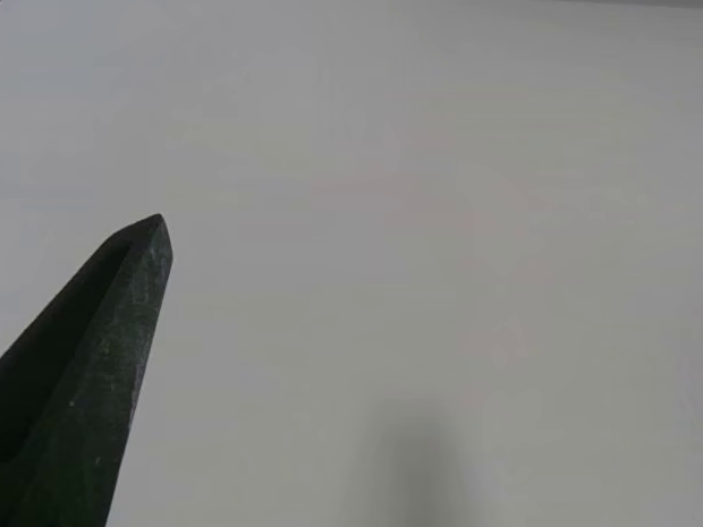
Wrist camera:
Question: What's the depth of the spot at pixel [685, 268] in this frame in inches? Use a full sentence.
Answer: Seen from the camera, the spot at pixel [685, 268] lies at a depth of 10 inches.

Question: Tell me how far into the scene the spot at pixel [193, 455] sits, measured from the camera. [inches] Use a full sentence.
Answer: Looking through the camera, the spot at pixel [193, 455] is about 8 inches away.

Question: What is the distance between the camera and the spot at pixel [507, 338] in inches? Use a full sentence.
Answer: The distance between the camera and the spot at pixel [507, 338] comes out to 9 inches.

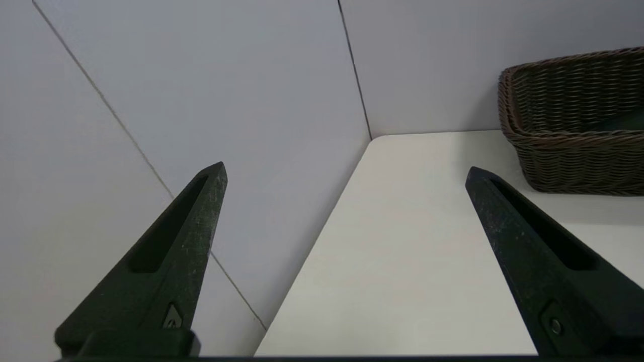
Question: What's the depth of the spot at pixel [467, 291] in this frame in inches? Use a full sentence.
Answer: Seen from the camera, the spot at pixel [467, 291] lies at a depth of 13 inches.

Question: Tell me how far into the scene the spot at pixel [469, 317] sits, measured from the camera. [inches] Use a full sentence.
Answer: Looking through the camera, the spot at pixel [469, 317] is about 12 inches away.

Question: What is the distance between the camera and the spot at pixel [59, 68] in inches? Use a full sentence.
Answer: The distance between the camera and the spot at pixel [59, 68] comes out to 8 inches.

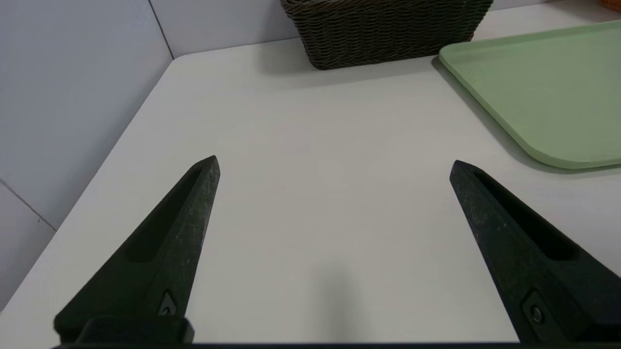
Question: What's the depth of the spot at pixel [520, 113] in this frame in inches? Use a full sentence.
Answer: Seen from the camera, the spot at pixel [520, 113] lies at a depth of 13 inches.

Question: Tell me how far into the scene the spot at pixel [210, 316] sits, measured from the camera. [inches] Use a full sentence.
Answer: Looking through the camera, the spot at pixel [210, 316] is about 8 inches away.

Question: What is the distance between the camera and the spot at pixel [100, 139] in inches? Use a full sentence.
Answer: The distance between the camera and the spot at pixel [100, 139] comes out to 15 inches.

